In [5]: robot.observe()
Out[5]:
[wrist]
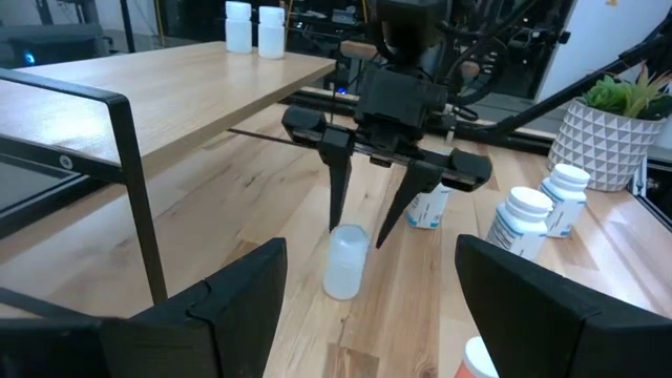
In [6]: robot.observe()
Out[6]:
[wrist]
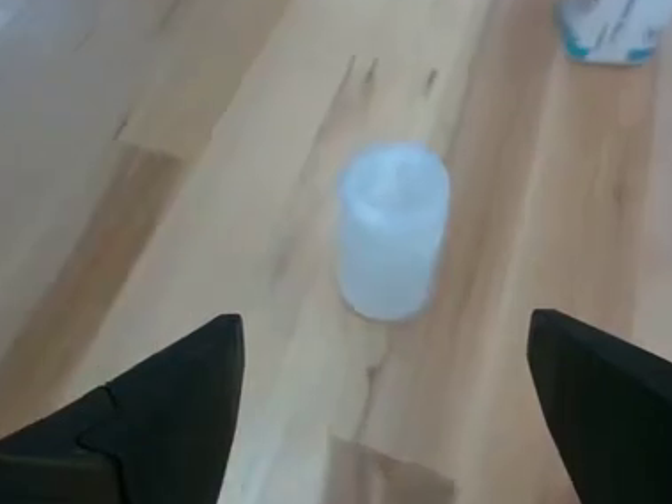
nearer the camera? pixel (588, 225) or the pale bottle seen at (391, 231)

pale bottle seen at (391, 231)

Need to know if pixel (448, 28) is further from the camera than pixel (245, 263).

Yes

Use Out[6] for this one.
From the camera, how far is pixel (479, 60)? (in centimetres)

25.9

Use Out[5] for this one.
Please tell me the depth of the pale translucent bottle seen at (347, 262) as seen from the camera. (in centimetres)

28.6

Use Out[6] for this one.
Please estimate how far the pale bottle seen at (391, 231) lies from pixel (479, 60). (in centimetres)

14.4

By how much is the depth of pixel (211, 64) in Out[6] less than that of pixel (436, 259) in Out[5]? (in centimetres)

10.2

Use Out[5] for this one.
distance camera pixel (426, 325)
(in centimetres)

28.8

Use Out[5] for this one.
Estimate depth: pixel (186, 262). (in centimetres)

31.9

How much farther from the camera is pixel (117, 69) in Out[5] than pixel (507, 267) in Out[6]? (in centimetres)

11.0

